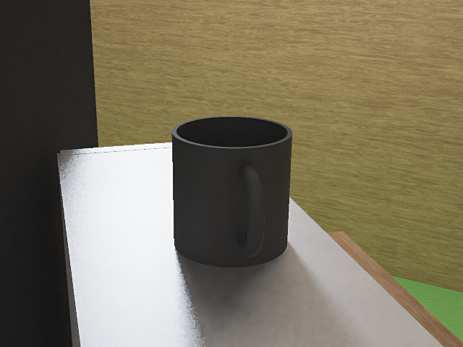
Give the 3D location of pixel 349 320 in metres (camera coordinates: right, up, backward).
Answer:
(0.067, -0.083, -0.363)

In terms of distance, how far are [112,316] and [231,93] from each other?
2.810 metres

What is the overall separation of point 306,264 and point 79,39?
407 mm

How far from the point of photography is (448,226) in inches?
110.78

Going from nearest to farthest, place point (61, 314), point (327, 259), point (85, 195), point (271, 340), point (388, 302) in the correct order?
1. point (271, 340)
2. point (388, 302)
3. point (327, 259)
4. point (85, 195)
5. point (61, 314)

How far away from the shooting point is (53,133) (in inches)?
26.11

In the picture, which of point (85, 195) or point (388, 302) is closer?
point (388, 302)

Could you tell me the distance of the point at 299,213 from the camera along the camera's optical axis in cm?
50.9

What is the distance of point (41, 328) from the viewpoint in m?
0.675

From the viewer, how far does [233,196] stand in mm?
404

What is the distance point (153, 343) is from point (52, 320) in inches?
15.61

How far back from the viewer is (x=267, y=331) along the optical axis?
0.351 metres

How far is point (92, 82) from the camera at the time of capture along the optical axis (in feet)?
2.441

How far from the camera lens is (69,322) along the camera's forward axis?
73.9 centimetres

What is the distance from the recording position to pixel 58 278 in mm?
703

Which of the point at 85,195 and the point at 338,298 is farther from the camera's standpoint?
the point at 85,195

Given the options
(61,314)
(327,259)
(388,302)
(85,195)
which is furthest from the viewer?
(61,314)

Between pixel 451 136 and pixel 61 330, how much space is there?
7.521ft

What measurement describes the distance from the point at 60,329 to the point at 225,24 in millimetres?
2490

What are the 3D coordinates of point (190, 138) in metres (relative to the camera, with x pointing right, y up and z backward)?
(-0.029, 0.025, -0.458)

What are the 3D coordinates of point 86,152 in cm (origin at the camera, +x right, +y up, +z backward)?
(-14.8, 2.2, -65.2)

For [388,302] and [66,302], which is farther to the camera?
[66,302]

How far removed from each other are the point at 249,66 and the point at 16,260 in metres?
2.518
